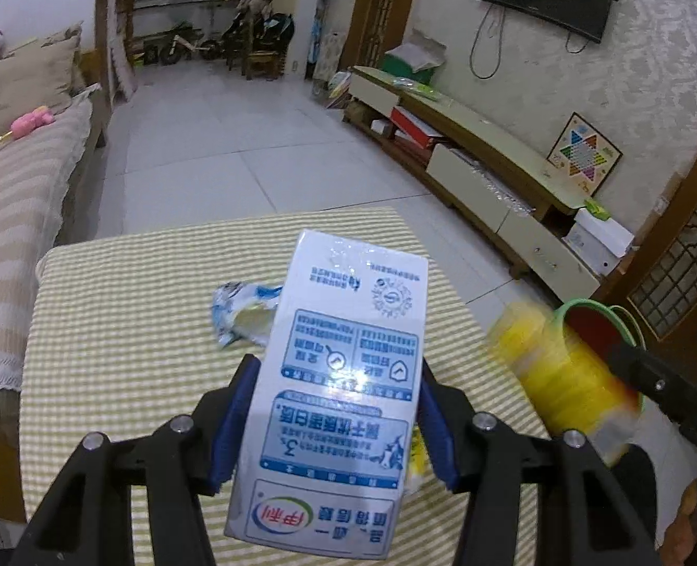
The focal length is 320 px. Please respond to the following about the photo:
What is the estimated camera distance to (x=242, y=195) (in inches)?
47.46

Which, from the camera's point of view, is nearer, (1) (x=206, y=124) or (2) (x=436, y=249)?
(2) (x=436, y=249)

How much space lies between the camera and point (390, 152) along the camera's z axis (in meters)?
1.701

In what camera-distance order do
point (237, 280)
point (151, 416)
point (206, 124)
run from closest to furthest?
point (151, 416)
point (237, 280)
point (206, 124)

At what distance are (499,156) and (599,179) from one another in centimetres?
52.4

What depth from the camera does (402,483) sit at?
3.28 inches

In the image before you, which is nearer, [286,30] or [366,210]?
[366,210]

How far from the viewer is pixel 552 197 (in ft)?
3.214

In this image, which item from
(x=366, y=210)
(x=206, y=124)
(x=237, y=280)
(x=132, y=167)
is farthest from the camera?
(x=206, y=124)

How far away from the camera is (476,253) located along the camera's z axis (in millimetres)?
1278

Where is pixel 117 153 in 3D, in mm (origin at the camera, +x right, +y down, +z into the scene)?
(-1230, -694, 1283)

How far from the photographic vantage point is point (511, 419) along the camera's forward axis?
29.9cm

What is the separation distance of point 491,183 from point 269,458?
136.9cm

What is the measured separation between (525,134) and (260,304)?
1.629 meters

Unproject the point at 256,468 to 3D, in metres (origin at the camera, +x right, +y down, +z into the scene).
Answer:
(-0.026, 0.053, 0.078)

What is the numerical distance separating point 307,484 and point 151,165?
1.610 metres

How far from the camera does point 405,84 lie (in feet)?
4.743

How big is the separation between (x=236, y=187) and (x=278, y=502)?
1326 millimetres

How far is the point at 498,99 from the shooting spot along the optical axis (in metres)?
1.382

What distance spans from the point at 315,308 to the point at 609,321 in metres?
0.579

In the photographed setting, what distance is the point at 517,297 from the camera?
1148 millimetres

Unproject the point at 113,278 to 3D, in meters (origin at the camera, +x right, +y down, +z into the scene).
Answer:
(-0.275, -0.005, 0.305)
